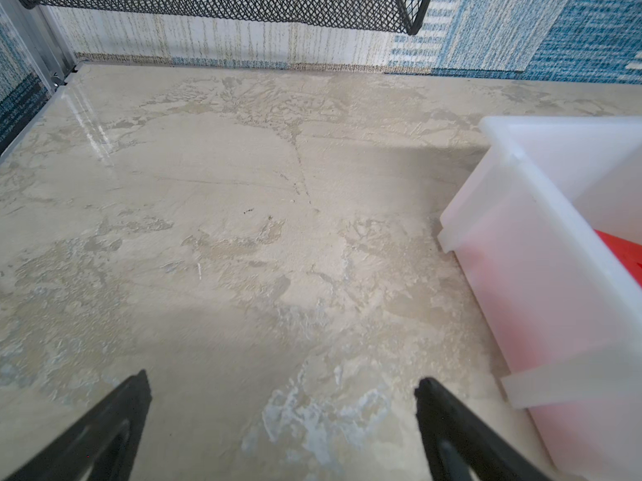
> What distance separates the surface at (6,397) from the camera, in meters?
0.125
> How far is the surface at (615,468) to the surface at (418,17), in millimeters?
378
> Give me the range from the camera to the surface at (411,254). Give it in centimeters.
21.3
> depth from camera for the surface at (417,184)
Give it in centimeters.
25.6
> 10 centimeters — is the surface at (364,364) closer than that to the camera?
nope
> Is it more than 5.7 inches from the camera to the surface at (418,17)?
yep
